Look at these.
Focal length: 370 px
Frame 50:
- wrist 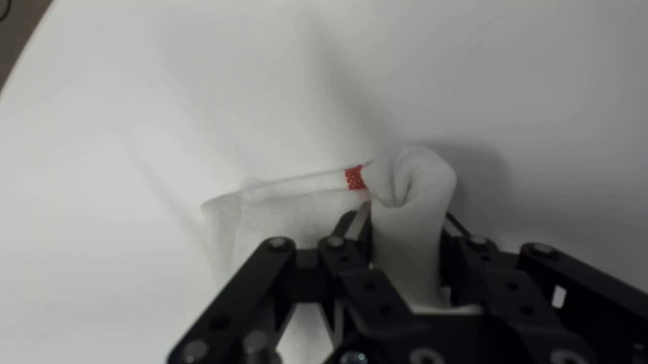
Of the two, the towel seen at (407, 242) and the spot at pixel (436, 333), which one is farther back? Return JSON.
{"estimate": "towel seen at (407, 242)"}

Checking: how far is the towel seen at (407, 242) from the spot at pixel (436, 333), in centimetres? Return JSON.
{"estimate_cm": 6.0}

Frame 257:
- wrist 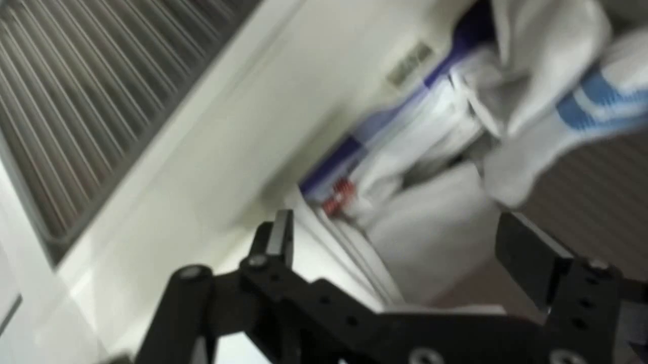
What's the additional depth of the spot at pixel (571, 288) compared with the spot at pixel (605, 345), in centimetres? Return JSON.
{"estimate_cm": 2.1}

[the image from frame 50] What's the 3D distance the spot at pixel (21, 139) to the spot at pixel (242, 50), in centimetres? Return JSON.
{"estimate_cm": 14.2}

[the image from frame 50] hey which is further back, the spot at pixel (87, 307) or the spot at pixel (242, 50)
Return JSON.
{"estimate": "spot at pixel (87, 307)"}

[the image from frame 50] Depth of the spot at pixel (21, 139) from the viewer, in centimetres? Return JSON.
{"estimate_cm": 21.0}

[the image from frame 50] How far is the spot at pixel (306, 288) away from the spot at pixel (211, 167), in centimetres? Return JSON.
{"estimate_cm": 11.5}

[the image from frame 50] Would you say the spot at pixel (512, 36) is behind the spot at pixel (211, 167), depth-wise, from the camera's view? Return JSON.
{"estimate": false}

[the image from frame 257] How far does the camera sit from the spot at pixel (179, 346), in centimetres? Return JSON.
{"estimate_cm": 8.2}

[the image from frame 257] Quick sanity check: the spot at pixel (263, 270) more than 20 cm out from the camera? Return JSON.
{"estimate": false}

